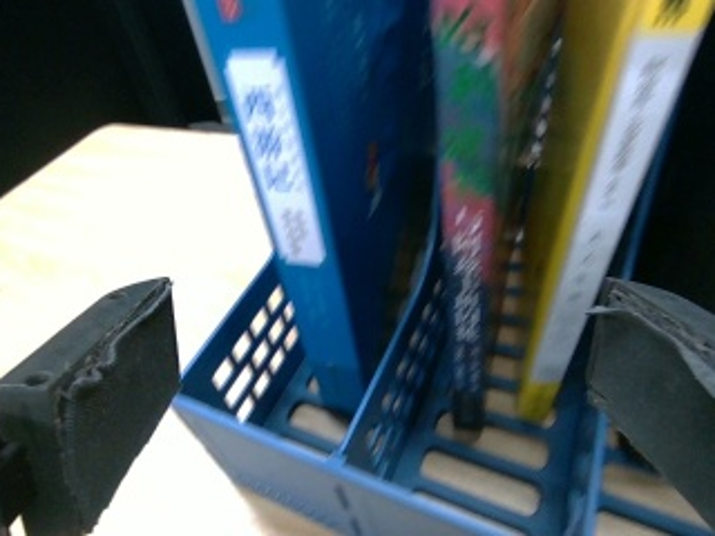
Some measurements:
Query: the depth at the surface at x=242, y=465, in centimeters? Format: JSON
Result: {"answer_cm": 23.1}
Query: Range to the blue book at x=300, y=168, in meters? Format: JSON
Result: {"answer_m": 0.163}
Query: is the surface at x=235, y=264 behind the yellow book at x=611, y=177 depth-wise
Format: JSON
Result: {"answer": true}
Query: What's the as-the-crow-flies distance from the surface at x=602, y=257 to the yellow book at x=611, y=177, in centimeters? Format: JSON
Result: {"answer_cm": 3.4}
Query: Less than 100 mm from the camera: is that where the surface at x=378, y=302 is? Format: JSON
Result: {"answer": false}
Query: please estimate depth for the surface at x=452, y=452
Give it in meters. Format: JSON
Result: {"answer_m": 0.259}
